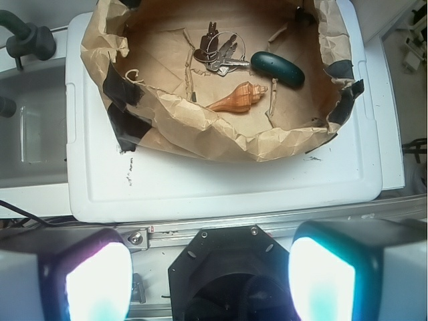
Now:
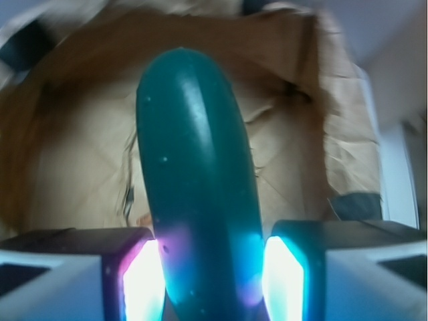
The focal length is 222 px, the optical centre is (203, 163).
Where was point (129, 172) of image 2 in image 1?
[191, 82]
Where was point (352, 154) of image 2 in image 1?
[334, 42]
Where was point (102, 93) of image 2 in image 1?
[165, 28]
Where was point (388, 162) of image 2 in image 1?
[372, 69]
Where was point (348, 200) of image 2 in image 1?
[333, 66]
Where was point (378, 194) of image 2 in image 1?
[350, 61]
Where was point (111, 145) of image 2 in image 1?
[175, 65]
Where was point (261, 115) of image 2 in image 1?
[279, 35]
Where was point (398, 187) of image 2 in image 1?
[380, 87]
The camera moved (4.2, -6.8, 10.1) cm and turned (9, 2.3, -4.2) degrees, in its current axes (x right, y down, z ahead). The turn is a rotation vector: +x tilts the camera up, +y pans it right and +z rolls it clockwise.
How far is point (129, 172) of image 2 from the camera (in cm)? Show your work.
Same point in image 1: (191, 82)
Lens distortion: small
Corrected for the turn = (191, 82) rotated by (-9, -2.3, 4.2) degrees = (187, 119)
Shift in x = 187 - 129 = 58 px
Pixels from centre = 187 - 203 = -16 px
Depth = (focal length × move right - pixels from centre × move ahead) / shift = (222 × 4.2 - (-16) × 10.1) / 58 = (932.4 - (-161.6)) / 58 = 1094 / 58 = 18.9 cm
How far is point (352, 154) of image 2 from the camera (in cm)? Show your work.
Same point in image 1: (334, 42)
Lens distortion: too large to triangulate
Estimated depth ≈ 11.6 cm
